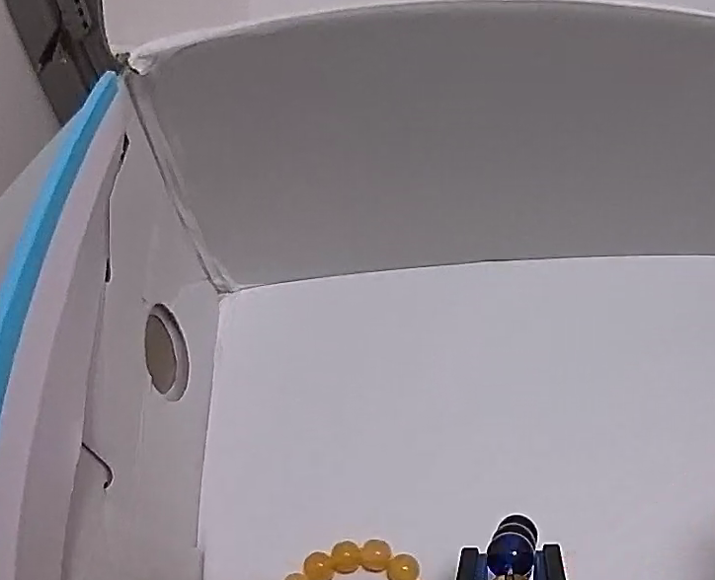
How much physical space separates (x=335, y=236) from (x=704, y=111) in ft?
0.49

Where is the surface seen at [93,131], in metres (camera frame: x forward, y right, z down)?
(0.161, -0.078, -0.048)

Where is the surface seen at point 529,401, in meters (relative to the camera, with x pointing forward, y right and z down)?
(0.213, 0.063, 0.041)

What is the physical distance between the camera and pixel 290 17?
17.6 centimetres

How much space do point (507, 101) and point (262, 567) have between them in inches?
7.02

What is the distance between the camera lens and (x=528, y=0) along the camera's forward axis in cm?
17.0

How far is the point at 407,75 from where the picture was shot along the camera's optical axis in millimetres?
191

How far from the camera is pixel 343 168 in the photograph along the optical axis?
0.22 metres

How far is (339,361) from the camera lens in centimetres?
23.6

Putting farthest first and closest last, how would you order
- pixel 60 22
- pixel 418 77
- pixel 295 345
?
pixel 60 22 > pixel 295 345 > pixel 418 77

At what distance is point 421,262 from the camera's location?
257 millimetres

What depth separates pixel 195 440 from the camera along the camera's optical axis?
0.706 ft

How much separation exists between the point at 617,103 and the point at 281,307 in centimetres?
15.4

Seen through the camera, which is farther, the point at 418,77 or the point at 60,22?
the point at 60,22

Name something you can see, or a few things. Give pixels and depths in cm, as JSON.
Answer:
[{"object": "open white box", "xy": [513, 409], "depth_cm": 21.2}]

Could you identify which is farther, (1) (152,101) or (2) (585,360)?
(2) (585,360)

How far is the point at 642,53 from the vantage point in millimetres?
178

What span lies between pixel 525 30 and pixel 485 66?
1.8cm
